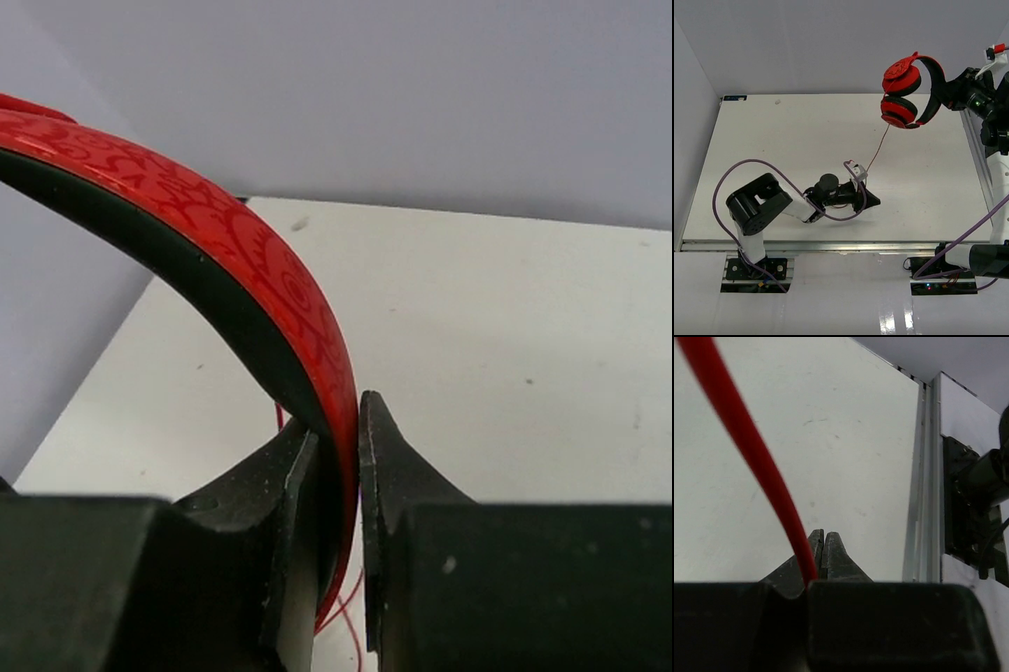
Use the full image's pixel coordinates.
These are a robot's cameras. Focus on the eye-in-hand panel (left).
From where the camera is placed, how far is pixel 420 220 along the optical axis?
0.778 meters

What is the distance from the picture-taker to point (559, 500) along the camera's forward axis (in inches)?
19.77

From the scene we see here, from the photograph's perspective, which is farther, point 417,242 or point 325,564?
point 417,242

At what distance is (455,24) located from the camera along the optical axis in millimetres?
516

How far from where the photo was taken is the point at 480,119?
601 millimetres

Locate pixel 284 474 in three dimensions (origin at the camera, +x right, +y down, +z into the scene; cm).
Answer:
(-0.9, 2.4, 9.3)

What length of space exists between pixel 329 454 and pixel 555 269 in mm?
589

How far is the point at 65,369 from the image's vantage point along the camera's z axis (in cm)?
95.6

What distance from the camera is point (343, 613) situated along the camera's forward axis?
0.542 metres

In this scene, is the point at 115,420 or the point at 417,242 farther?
the point at 115,420

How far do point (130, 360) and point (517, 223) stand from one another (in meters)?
0.639

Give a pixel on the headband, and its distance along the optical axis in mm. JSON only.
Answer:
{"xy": [216, 231], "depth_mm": 105}

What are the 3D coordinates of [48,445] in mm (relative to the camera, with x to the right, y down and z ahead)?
(-461, 177, 902)

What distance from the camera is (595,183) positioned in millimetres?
595

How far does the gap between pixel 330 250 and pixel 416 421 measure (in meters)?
0.330

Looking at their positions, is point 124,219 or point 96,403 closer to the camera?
point 124,219

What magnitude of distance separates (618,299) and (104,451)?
73.2 centimetres

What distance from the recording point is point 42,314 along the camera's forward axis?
35.77 inches
